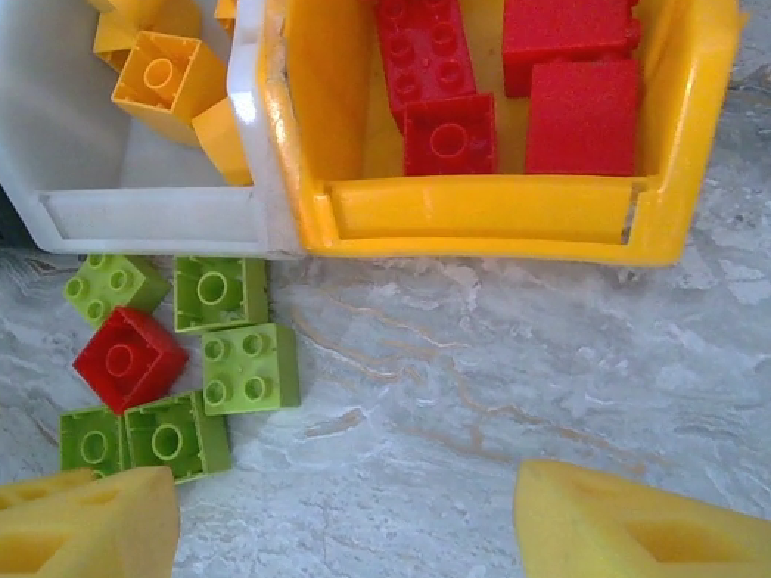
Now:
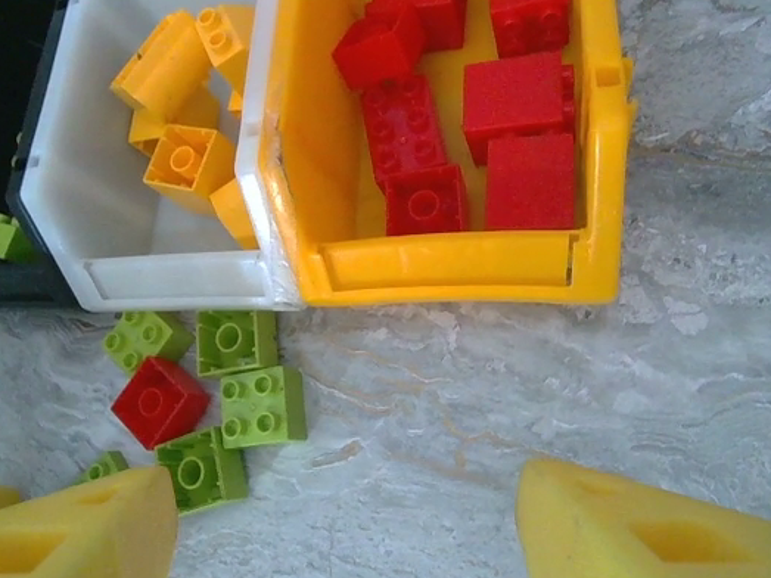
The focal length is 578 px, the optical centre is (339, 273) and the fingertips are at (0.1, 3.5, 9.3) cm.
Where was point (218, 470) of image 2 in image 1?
[199, 440]
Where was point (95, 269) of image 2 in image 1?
[53, 202]
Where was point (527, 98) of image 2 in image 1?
[582, 14]
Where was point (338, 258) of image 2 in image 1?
[347, 200]
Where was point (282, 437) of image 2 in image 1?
[274, 404]
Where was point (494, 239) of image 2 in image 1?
[536, 185]
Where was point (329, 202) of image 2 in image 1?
[336, 133]
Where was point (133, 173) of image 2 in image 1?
[98, 89]
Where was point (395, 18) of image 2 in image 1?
out of view
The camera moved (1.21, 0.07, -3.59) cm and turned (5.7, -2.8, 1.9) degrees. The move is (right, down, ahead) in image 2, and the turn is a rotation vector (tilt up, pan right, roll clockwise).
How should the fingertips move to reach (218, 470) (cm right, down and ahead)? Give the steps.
In image 1: (199, 440)
Lens distortion: small
Without the rotation = (199, 440) rotated by (-5.7, 2.8, -1.9) degrees = (231, 506)
Disparity in y = 506 − 470 = 36 px
Pixels from centre = 506 − 273 = 233 px
Depth = (focal length × move down − pixels from centre × move ahead) ÷ disparity = (578 × 0.07 − 233 × (-3.59)) ÷ 36 = (40.46 − (-836.47)) ÷ 36 = 876.93 ÷ 36 = 24.4 cm
Right of the camera = (x − centre x) × depth ÷ focal length = (218 − 339) × 24.4 ÷ 578 = -5.1 cm
Down from the camera = (y − centre y) × depth ÷ focal length = (470 − 273) × 24.4 ÷ 578 = 8.3 cm
From the fingertips = (right, down, depth) − fingertips = (-5.1, 8.3, 24.4) − (0.1, 3.5, 9.3) = (-5.2, 4.8, 15.1) cm
Between the fingers? no
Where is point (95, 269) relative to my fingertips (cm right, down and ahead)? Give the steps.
In image 1: (53, 202)
Lens distortion: small
Without the rotation = (53, 202) rotated by (-5.7, 2.8, -1.9) degrees = (88, 270)
Disparity in x = 88 − 95 = -7 px, too small to triangulate
Estimated depth ≈ 27.1 cm
Right of the camera = (x − centre x) × depth ÷ focal length = (95 − 339) × 27.1 ÷ 578 = -11.4 cm
Down from the camera = (y − centre y) × depth ÷ focal length = (269 − 273) × 27.1 ÷ 578 = -0.2 cm
From the fingertips = (right, down, depth) − fingertips = (-11.4, -0.2, 27.1) − (0.1, 3.5, 9.3) = (-11.5, -3.7, 17.8) cm
Between the fingers? no
